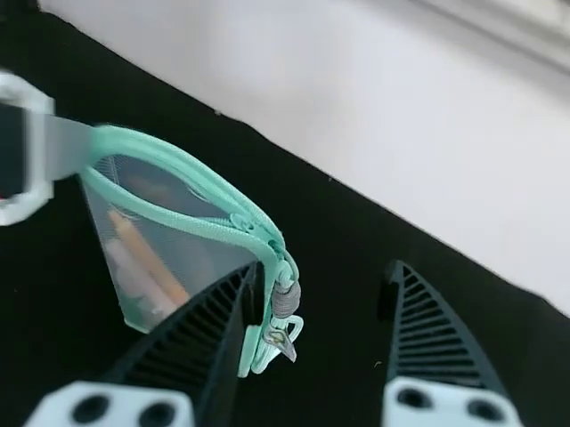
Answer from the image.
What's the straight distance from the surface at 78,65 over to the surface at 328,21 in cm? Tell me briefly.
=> 38.7 centimeters or so.
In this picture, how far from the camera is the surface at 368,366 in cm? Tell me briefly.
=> Looks like 37.3 centimeters.
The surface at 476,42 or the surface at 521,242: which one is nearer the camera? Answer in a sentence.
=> The surface at 476,42 is the nearer one.
